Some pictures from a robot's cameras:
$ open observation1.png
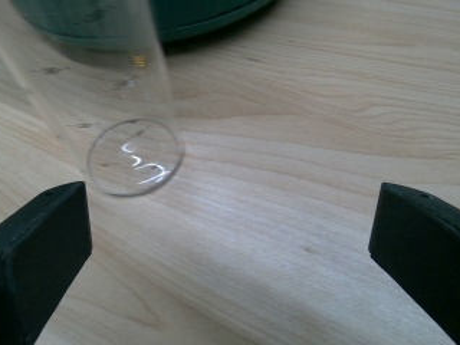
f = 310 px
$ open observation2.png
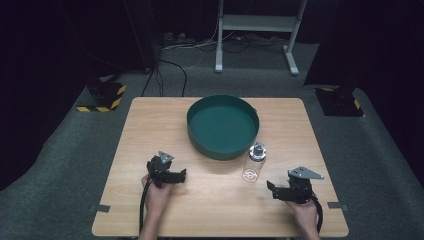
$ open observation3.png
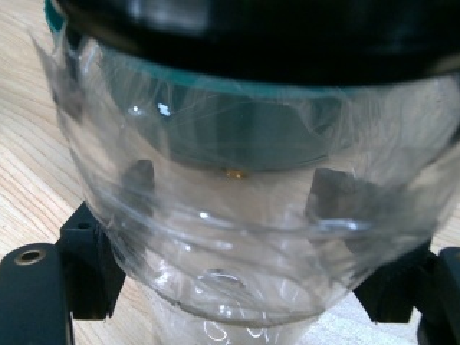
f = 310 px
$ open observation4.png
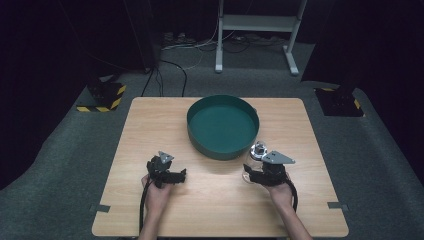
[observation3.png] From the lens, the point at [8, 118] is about 24.7 cm away.
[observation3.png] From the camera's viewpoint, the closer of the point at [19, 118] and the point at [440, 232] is the point at [440, 232].
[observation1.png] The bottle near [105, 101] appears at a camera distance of 19.8 cm.
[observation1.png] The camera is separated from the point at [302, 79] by 21.0 cm.
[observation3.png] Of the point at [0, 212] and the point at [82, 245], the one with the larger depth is the point at [0, 212].
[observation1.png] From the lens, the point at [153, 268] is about 13.8 cm away.
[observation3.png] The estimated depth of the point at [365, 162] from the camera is 21.7 cm.
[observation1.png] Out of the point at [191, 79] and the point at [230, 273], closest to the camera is the point at [230, 273].
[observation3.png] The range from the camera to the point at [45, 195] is 19.8 cm.
